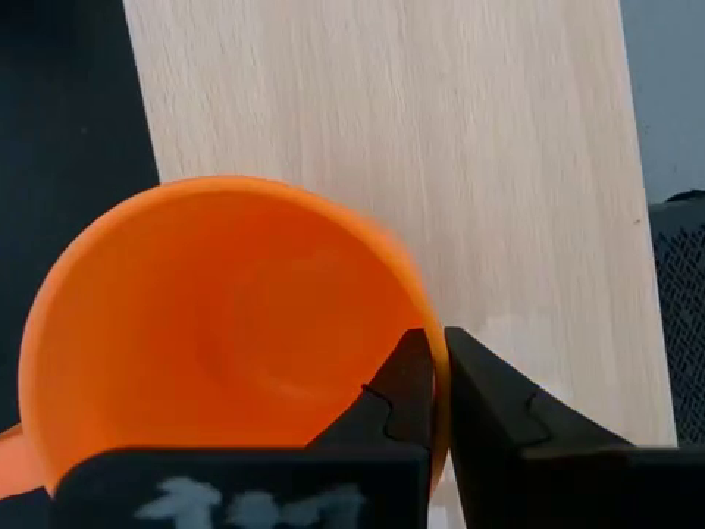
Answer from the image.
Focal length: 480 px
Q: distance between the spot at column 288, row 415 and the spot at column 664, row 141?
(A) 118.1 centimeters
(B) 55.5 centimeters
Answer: (A)
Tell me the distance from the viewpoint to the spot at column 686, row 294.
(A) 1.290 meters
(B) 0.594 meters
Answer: (B)
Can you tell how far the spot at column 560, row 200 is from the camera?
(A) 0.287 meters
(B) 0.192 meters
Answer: (B)
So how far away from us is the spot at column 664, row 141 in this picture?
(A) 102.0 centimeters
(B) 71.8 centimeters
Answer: (A)
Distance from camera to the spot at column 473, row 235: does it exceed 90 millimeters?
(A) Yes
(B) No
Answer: (A)
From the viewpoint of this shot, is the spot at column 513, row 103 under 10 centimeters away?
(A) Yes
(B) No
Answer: (B)
